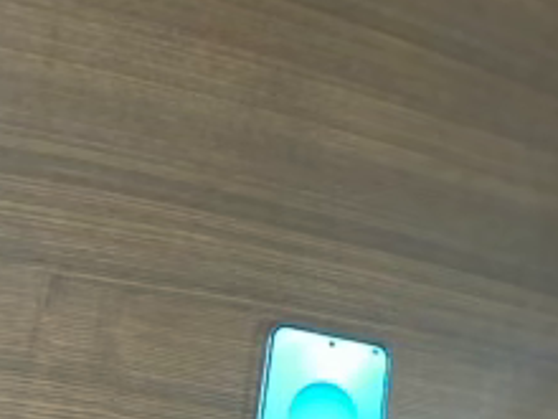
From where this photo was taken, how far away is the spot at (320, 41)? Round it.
about 50 centimeters
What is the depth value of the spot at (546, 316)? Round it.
about 51 centimeters
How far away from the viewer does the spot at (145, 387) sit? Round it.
about 40 centimeters
